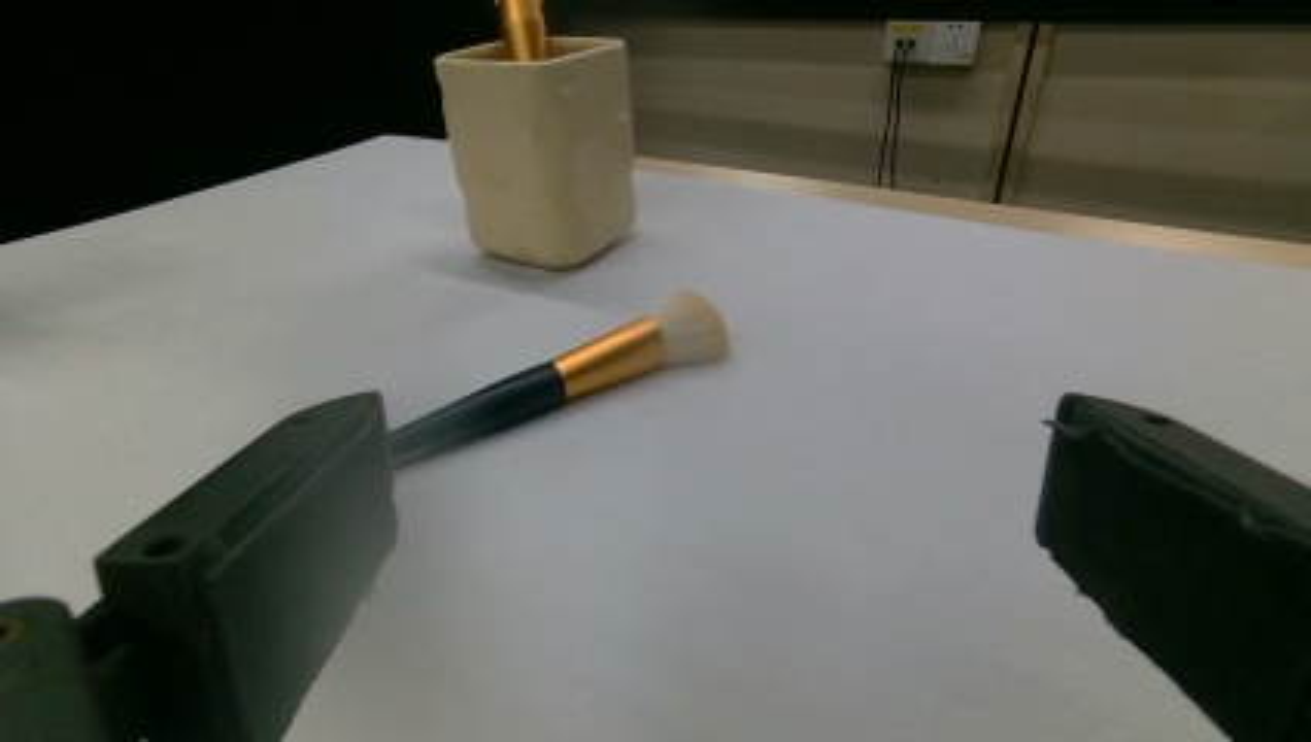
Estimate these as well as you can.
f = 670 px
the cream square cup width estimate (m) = 0.09
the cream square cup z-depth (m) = 0.32
